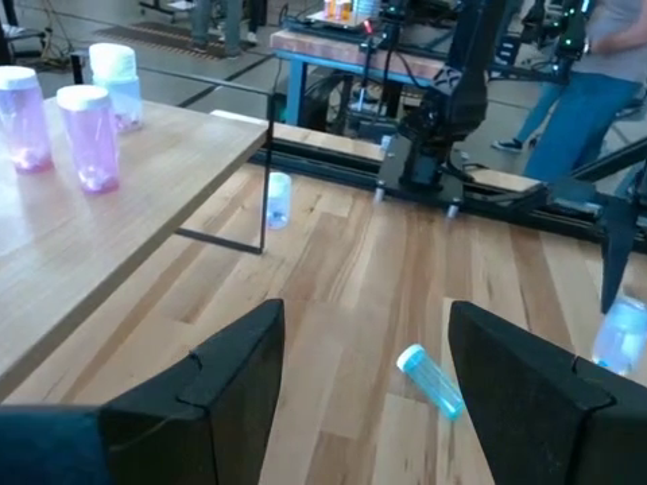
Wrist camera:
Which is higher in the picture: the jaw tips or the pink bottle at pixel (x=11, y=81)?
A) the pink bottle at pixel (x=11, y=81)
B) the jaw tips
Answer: A)
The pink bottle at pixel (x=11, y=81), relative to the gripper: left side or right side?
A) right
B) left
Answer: B)
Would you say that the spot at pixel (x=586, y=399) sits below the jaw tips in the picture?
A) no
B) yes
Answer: B)
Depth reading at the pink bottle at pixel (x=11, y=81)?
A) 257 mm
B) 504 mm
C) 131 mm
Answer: A)
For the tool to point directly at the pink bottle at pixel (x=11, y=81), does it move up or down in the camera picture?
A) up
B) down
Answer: A)
